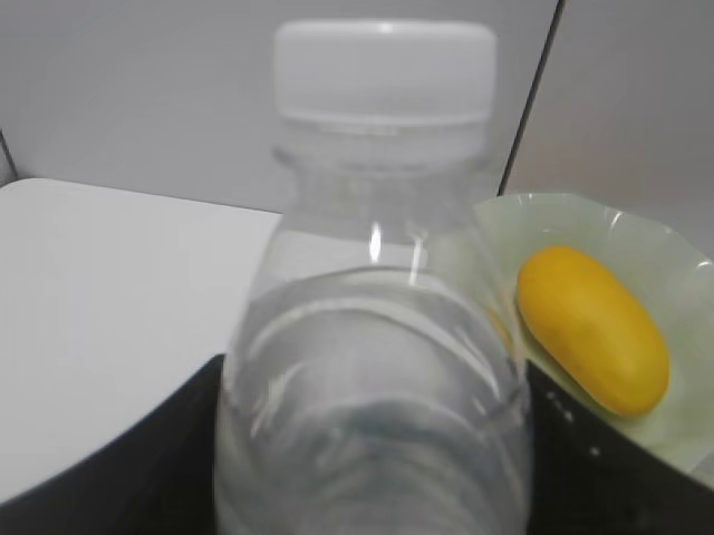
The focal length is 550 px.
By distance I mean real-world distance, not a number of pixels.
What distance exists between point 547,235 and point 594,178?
5.4 cm

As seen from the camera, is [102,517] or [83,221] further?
[83,221]

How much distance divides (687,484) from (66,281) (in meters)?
0.390

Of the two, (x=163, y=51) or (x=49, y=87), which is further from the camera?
(x=49, y=87)

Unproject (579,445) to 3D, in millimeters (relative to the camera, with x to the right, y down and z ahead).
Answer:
(33, 29, 82)

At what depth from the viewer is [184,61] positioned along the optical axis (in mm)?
369

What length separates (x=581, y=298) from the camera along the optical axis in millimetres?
332

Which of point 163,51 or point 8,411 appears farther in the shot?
point 163,51

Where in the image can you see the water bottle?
(379,336)

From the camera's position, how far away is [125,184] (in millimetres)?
448

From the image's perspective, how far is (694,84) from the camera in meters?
0.343

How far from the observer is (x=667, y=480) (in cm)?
7.3

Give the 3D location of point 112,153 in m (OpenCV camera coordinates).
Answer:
(-0.190, -0.073, 0.428)

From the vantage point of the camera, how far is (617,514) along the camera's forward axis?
6.7cm

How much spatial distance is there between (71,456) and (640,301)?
36.3 cm

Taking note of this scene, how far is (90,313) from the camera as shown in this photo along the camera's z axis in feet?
1.177

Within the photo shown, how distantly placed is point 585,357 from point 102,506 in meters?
0.305

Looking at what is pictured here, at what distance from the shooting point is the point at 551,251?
369 mm
